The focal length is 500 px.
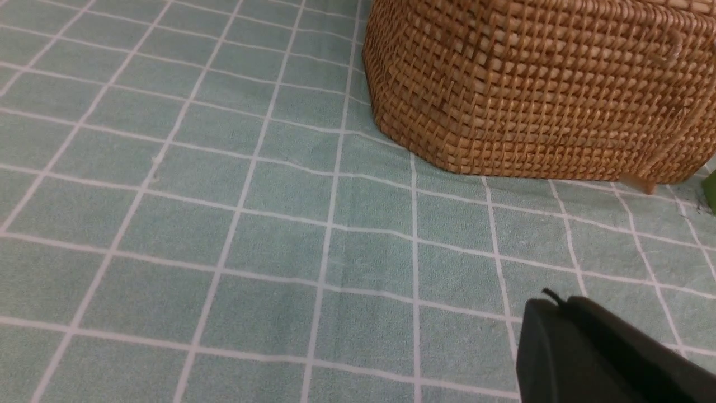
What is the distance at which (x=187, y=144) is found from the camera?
28.7 cm

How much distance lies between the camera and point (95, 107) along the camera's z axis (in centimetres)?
29.2

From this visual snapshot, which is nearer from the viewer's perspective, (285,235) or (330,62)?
(285,235)

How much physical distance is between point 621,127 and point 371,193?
0.16 m

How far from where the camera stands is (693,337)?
10.62 inches

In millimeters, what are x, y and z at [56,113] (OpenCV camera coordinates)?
(-169, -53, 282)

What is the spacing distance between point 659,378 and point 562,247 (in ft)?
0.74

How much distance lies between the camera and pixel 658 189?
35.9 centimetres

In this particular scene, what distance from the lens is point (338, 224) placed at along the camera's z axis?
10.63 inches

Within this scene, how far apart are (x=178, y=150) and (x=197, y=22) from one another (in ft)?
0.48

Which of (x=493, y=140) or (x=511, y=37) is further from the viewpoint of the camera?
(x=493, y=140)

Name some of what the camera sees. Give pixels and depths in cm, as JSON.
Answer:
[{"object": "wicker basket", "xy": [537, 89], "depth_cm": 28.0}]

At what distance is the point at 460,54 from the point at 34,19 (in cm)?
28.5

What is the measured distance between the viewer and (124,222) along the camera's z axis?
24.2cm

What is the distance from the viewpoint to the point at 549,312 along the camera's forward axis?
0.342 feet

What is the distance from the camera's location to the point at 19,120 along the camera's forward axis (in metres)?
0.27

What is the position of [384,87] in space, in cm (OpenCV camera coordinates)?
(1.5, -7.6, 32.1)

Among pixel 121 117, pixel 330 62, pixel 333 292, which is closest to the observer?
pixel 333 292
